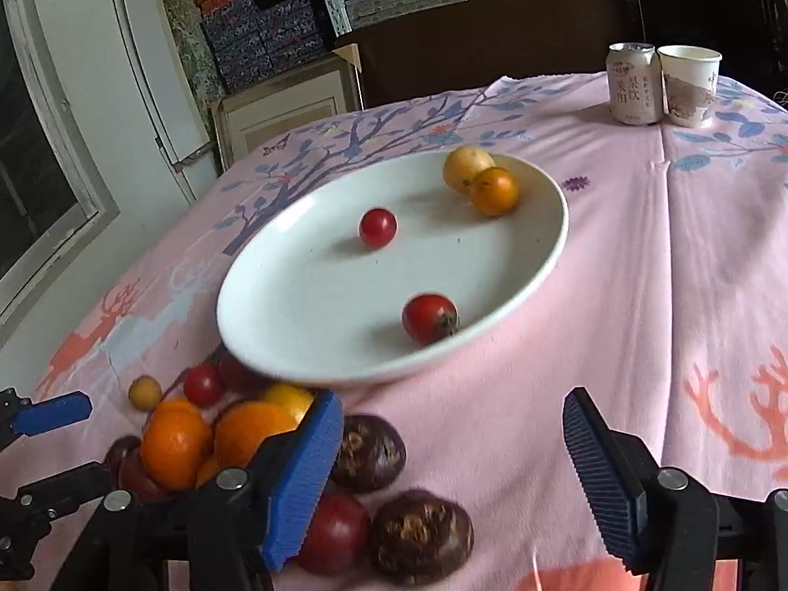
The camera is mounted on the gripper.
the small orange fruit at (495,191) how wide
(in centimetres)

roughly 3.8 centimetres

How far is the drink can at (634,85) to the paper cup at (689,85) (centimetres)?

roughly 6.3 centimetres

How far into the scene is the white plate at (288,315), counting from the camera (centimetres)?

roughly 29.1 centimetres

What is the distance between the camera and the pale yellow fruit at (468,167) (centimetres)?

roughly 33.1 centimetres

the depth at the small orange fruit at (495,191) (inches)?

roughly 12.1 inches

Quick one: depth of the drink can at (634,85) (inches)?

roughly 15.6 inches

